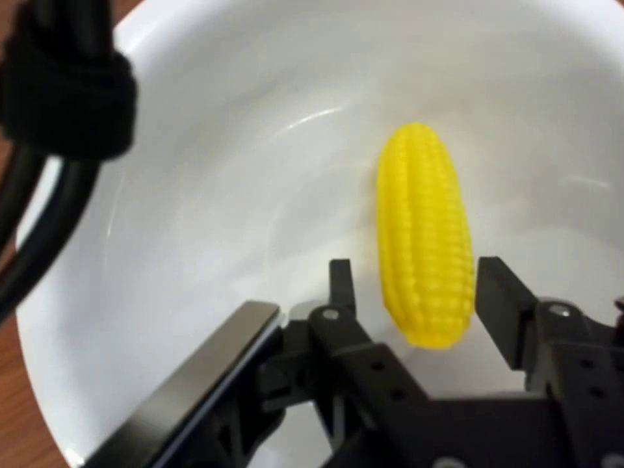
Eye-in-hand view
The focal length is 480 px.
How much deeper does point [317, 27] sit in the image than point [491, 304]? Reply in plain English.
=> Something like 0.9 inches.
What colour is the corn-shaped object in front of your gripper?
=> Bright yellow
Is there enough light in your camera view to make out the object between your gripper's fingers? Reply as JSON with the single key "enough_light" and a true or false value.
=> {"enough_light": true}
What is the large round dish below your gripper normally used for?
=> Holding or serving food
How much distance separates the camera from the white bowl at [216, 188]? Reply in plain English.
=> The depth is 7.7 inches.
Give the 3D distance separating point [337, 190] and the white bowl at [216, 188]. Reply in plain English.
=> Close to 2.0 inches.
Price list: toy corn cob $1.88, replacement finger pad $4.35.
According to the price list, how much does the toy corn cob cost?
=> The toy corn cob costs $1.88.
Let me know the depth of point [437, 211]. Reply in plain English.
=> 6.3 inches or so.
